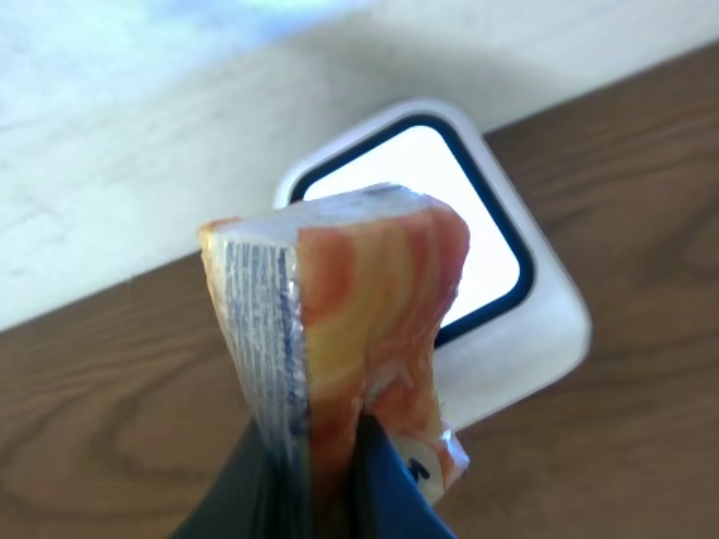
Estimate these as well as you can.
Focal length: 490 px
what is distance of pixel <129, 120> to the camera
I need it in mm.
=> 207 mm
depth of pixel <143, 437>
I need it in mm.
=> 265 mm
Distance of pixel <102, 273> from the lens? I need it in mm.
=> 301 mm
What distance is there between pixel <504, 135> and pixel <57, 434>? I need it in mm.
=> 318 mm
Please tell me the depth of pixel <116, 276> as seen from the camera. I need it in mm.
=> 308 mm
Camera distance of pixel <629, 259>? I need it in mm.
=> 241 mm
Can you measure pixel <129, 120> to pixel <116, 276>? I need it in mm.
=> 137 mm
